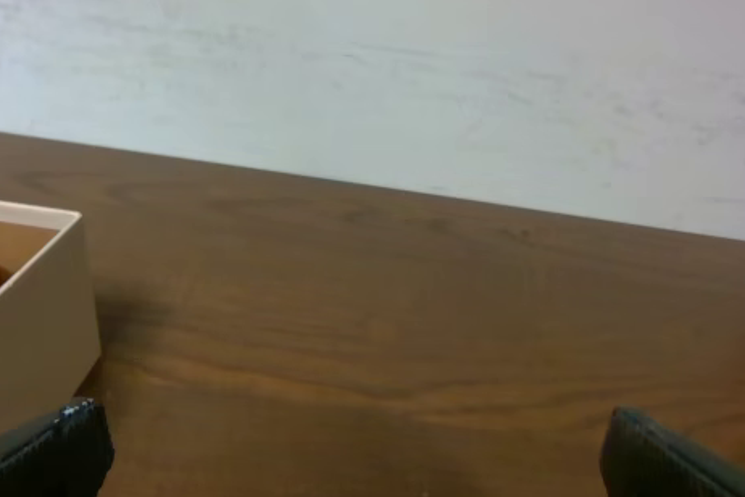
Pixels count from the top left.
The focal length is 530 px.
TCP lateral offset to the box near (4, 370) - Left by 15 cm
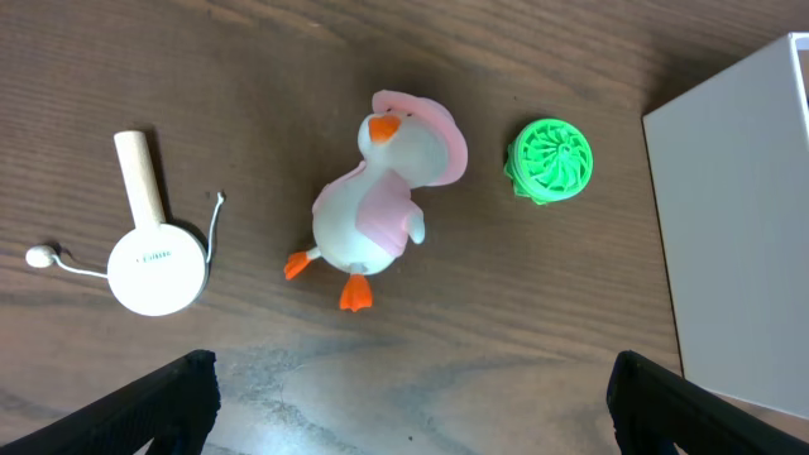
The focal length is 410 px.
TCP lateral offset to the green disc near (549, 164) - Right by 9 cm
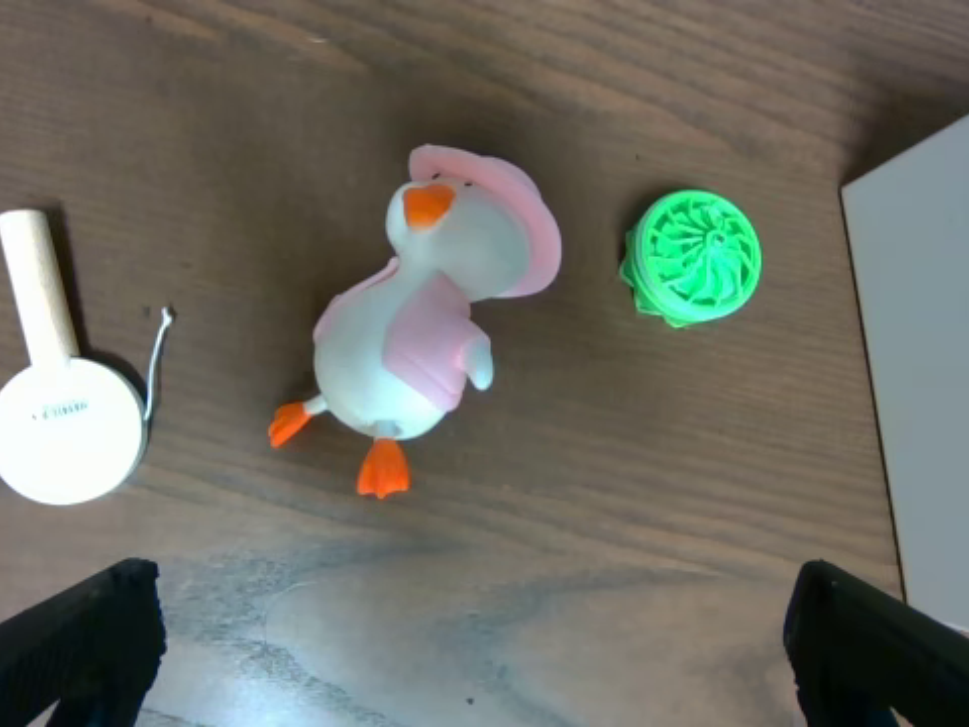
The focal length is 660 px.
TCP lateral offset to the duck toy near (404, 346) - Left by 2 cm
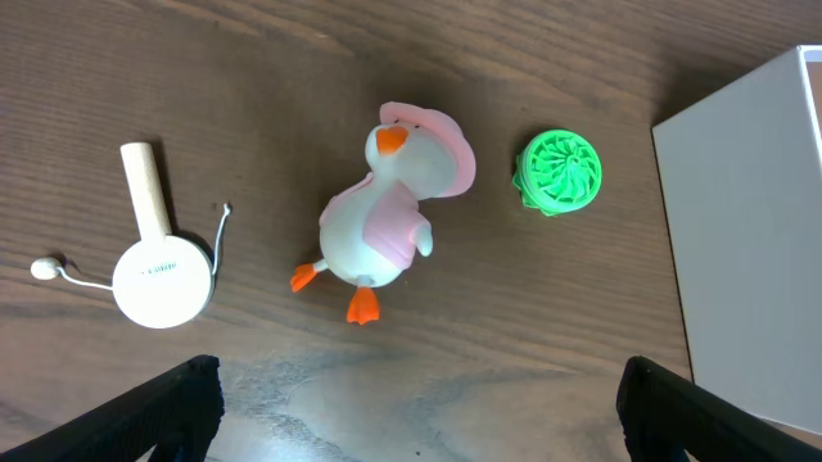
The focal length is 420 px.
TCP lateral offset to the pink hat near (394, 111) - Left by 1 cm
